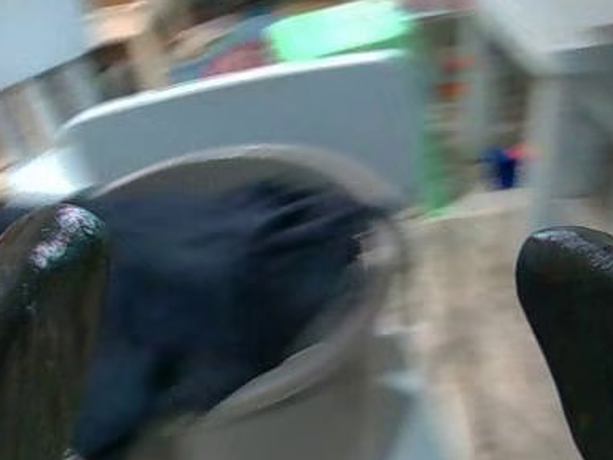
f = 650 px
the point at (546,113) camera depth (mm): 1105
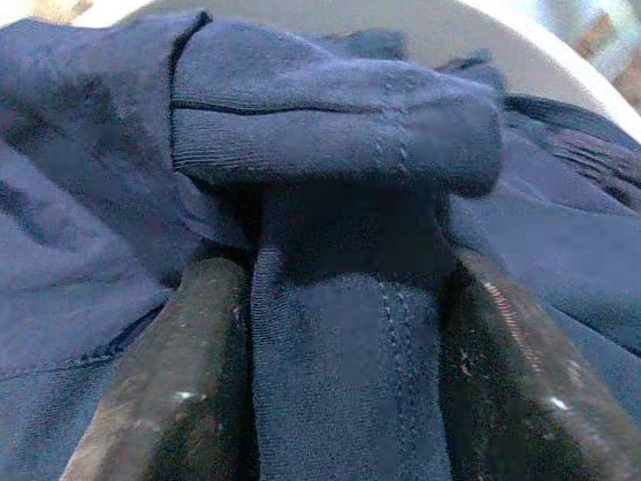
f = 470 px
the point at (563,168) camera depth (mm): 178
